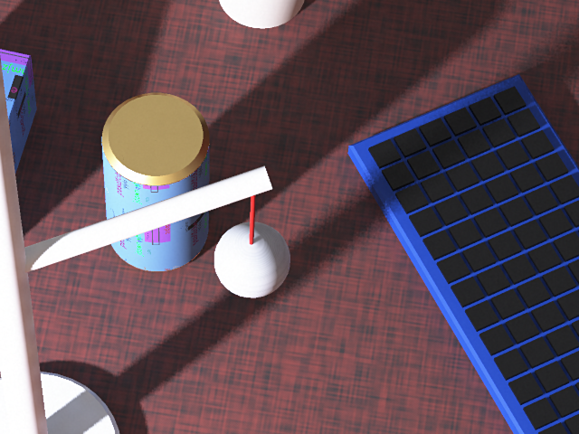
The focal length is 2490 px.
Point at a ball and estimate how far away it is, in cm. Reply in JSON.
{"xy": [252, 260], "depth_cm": 137.4}
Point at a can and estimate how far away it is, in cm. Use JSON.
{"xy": [156, 169], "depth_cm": 150.8}
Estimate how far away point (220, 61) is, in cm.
169.2
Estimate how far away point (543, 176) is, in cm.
164.0
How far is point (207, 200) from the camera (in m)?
1.311
